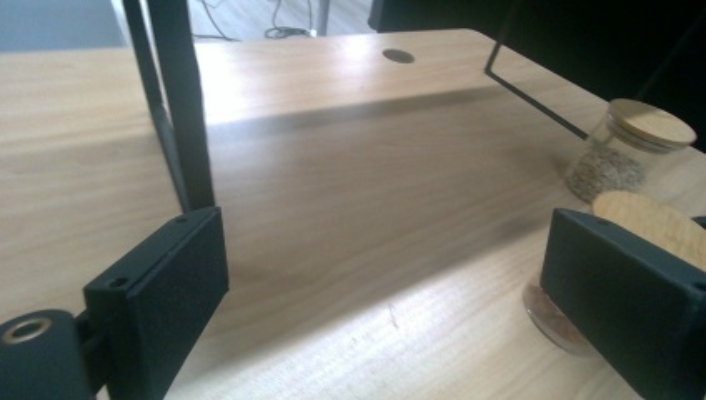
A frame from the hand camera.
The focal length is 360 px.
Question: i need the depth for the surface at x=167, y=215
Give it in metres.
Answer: 0.226 metres

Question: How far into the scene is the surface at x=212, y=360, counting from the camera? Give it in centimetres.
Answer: 16.6 centimetres

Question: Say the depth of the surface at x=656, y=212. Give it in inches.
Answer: 6.8 inches

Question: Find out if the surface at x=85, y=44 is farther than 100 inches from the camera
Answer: No

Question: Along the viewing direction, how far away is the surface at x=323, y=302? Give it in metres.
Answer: 0.197 metres

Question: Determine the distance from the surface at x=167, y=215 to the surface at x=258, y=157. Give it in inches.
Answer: 3.3 inches

